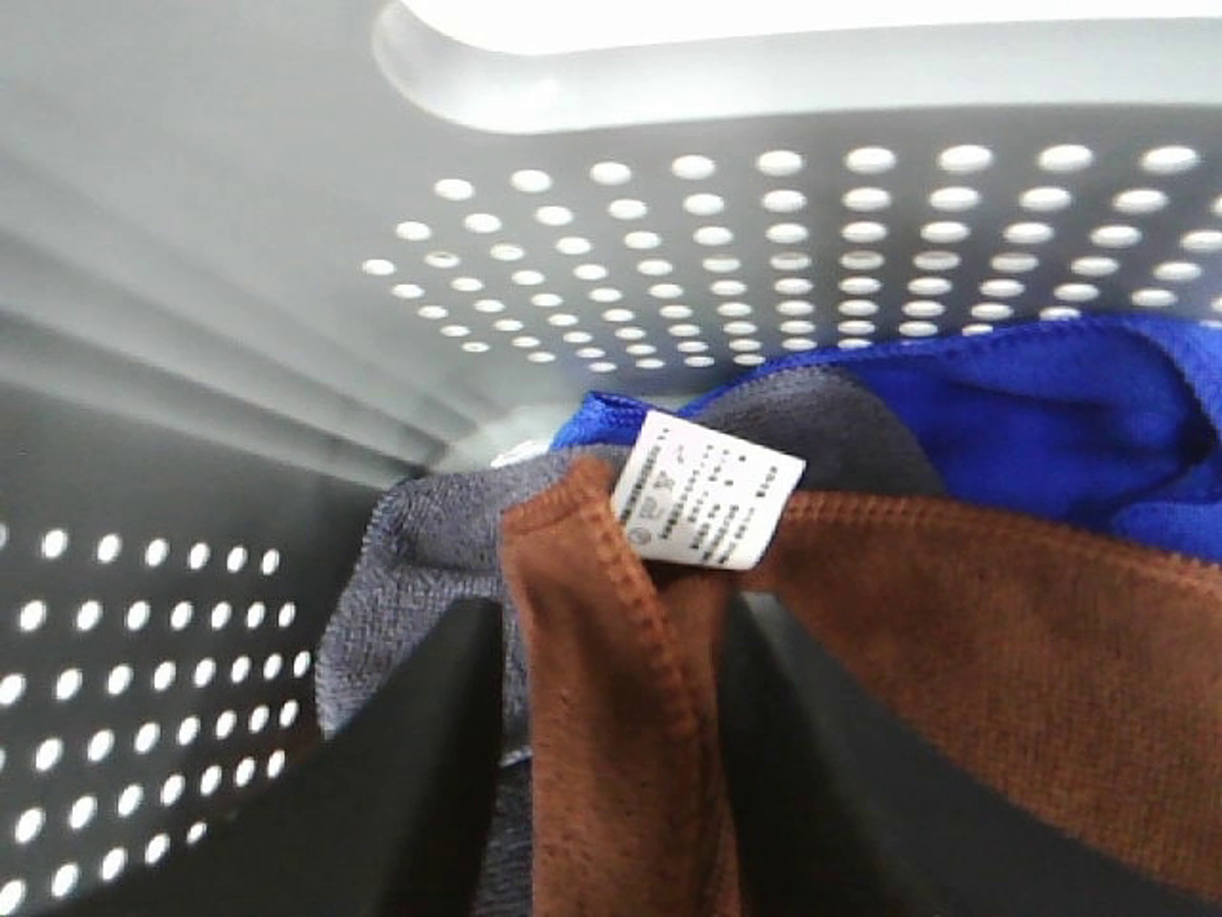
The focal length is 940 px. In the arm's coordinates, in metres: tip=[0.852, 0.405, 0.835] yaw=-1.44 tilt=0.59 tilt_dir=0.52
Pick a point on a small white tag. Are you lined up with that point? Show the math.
Small white tag: at (707, 491)
Where the gripper would land: (607, 664)
Error right in the image ~ 0.009 m
Error up in the image ~ 0.025 m
Image right, in the arm's axes = (cos(yaw), sin(yaw)) = (cos(-1.44), sin(-1.44)) = (0.130, -0.991)
Image up, in the arm's axes = (-sin(yaw), cos(yaw)) = (0.991, 0.130)
Move = error right * image right + error up * image up = 0.009 * (0.130, -0.991) + 0.025 * (0.991, 0.130) = (0.026, -0.006) m
Target = tip + move = (0.852, 0.405) + (0.026, -0.006) = (0.878, 0.399) m
Length of the move = sqrt(0.026**2 + (-0.006)**2) = 0.027 m
Lined up (within 0.02 m)? 0.027 >= 0.02, so no
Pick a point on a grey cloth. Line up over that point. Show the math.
Grey cloth: at (413, 574)
Where the gripper would land: (607, 664)
Error right in the image ~ -0.050 m
Error up in the image ~ 0.012 m
Image right, in the arm's axes = (cos(yaw), sin(yaw)) = (cos(-1.44), sin(-1.44)) = (0.130, -0.991)
Image up, in the arm's axes = (-sin(yaw), cos(yaw)) = (0.991, 0.130)
Move = error right * image right + error up * image up = -0.050 * (0.130, -0.991) + 0.012 * (0.991, 0.130) = (0.005, 0.051) m
Target = tip + move = (0.852, 0.405) + (0.005, 0.051) = (0.857, 0.456) m
Length of the move = sqrt(0.005**2 + 0.051**2) = 0.051 m
Already lined up (within 0.02 m)? 0.051 >= 0.02, so no
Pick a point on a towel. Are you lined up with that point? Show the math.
Towel: at (919, 667)
Where the gripper would land: (607, 664)
Error right in the image ~ 0.040 m
Error up in the image ~ -0.001 m
Image right, in the arm's axes = (cos(yaw), sin(yaw)) = (cos(-1.44), sin(-1.44)) = (0.130, -0.991)
Image up, in the arm's axes = (-sin(yaw), cos(yaw)) = (0.991, 0.130)
Move = error right * image right + error up * image up = 0.040 * (0.130, -0.991) + (-0.001) * (0.991, 0.130) = (0.004, -0.040) m
Target = tip + move = (0.852, 0.405) + (0.004, -0.040) = (0.856, 0.365) m
Length of the move = sqrt(0.004**2 + (-0.040)**2) = 0.040 m
Lined up (within 0.02 m)? 0.040 >= 0.02, so no
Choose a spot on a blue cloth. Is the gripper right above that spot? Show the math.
Blue cloth: at (1032, 409)
Where the gripper would land: (607, 664)
Error right in the image ~ 0.064 m
Error up in the image ~ 0.042 m
Image right, in the arm's axes = (cos(yaw), sin(yaw)) = (cos(-1.44), sin(-1.44)) = (0.130, -0.991)
Image up, in the arm's axes = (-sin(yaw), cos(yaw)) = (0.991, 0.130)
Move = error right * image right + error up * image up = 0.064 * (0.130, -0.991) + 0.042 * (0.991, 0.130) = (0.050, -0.058) m
Target = tip + move = (0.852, 0.405) + (0.050, -0.058) = (0.902, 0.347) m
Length of the move = sqrt(0.050**2 + (-0.058)**2) = 0.077 m
Lined up (within 0.02 m)? 0.077 >= 0.02, so no
